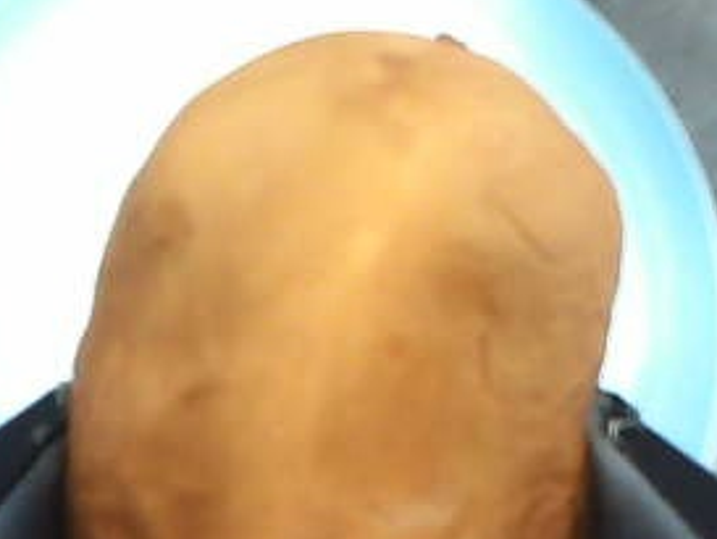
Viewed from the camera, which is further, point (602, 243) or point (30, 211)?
point (30, 211)

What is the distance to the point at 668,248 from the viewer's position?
0.28m

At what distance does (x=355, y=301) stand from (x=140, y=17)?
18.8cm

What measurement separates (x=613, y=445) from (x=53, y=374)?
19.8 cm

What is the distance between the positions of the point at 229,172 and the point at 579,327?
0.115 feet

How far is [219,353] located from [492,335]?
2.4 centimetres

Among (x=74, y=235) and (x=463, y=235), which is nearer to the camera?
(x=463, y=235)

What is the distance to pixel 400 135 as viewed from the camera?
0.10 meters

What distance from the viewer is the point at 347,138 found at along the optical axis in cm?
10.5

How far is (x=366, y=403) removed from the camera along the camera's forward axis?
0.10 m

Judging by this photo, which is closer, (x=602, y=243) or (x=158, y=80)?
(x=602, y=243)

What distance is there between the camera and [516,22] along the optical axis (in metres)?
0.27

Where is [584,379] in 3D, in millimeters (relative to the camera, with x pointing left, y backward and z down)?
(-21, -112, 10)

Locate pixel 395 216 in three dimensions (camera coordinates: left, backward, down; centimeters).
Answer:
(-0.3, -10.2, -0.5)

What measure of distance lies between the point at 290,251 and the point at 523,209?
0.02 meters

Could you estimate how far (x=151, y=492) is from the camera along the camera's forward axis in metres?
0.10

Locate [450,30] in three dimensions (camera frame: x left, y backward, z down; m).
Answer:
(-0.022, -0.274, -0.056)

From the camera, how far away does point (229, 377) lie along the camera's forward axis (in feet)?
0.33

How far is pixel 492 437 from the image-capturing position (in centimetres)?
10.2

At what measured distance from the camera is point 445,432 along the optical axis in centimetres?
10.0

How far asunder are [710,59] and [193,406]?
0.22 metres
